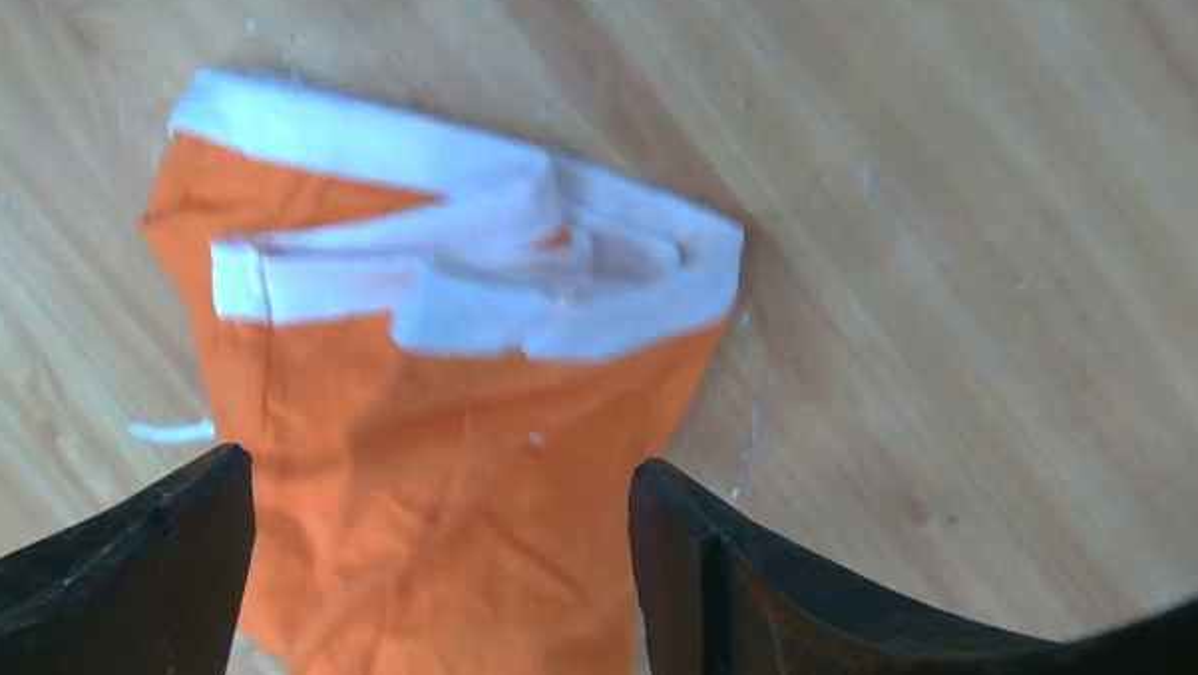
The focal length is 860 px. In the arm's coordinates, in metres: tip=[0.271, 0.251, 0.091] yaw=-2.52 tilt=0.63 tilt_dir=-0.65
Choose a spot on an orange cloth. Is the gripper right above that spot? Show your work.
Orange cloth: pixel (454, 337)
Going straight down, the gripper lands at: (491, 387)
Gap right in the image ≈ -0.008 m
Gap up in the image ≈ 0.012 m
Image right, in the arm's axes = (cos(yaw), sin(yaw)) = (cos(-2.52), sin(-2.52)) = (-0.813, -0.582)
Image up, in the arm's axes = (-sin(yaw), cos(yaw)) = (0.582, -0.813)
Move = gap right * image right + gap up * image up = -0.008 * (-0.813, -0.582) + 0.012 * (0.582, -0.813) = (0.013, -0.005) m
Goal = tip + move = (0.271, 0.251) + (0.013, -0.005) = (0.284, 0.246) m
Distance to move = sqrt(0.013^2 + (-0.005)^2) = 0.014 m
Lined up (within 0.02 m)? 0.014 < 0.02, so yes
